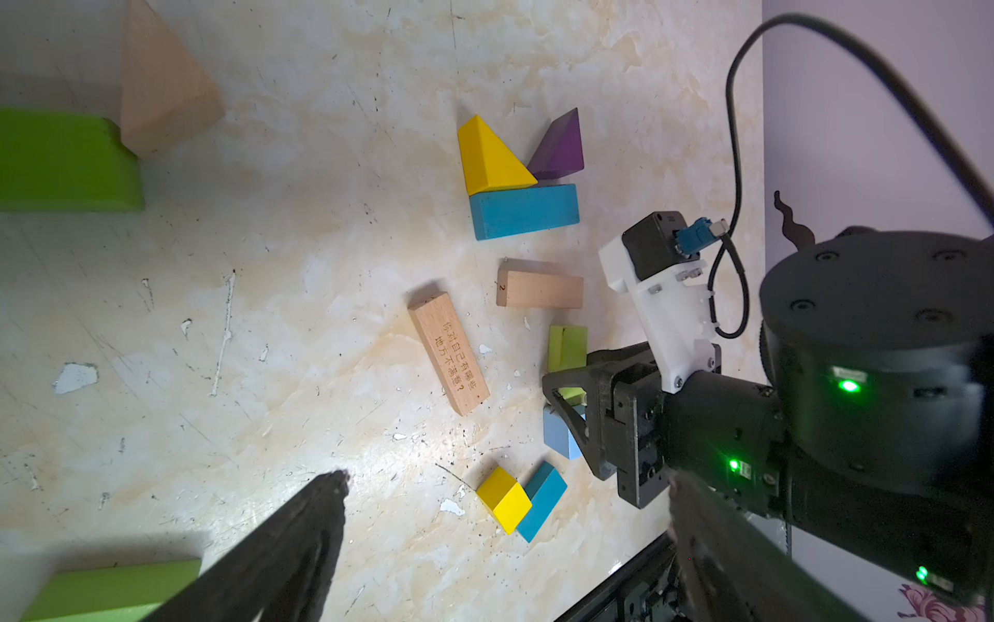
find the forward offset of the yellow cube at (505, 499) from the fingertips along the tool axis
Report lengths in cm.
9.2 centimeters.
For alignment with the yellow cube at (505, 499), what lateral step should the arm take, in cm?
0.4 centimeters to the right.
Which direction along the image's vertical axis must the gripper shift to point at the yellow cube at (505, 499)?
Down.
